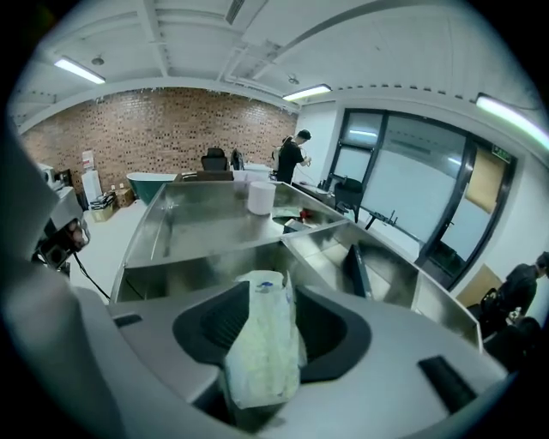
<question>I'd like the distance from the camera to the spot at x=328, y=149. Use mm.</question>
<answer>2748 mm</answer>
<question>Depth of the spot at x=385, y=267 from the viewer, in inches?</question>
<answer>9.2 in</answer>
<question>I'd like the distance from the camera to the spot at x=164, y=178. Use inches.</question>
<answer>83.9 in</answer>
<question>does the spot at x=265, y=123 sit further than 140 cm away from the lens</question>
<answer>Yes</answer>
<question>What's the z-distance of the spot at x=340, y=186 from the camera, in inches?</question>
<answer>70.4 in</answer>
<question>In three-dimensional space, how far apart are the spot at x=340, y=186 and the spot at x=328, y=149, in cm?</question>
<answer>154.7 cm</answer>
